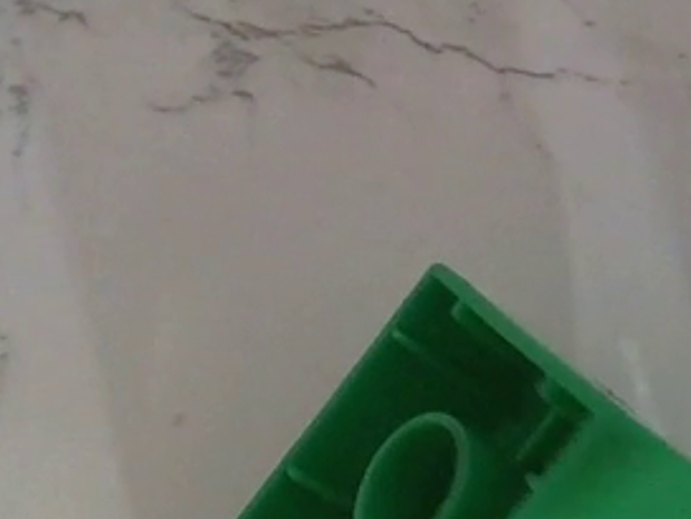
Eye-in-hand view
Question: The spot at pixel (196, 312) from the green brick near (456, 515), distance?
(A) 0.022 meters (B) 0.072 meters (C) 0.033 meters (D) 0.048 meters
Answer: D

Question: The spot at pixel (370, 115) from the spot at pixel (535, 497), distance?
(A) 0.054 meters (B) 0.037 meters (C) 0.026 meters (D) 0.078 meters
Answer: A

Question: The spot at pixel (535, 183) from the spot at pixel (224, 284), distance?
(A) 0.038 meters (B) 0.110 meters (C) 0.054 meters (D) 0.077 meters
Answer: A

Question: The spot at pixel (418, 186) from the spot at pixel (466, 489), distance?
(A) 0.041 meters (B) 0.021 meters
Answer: A

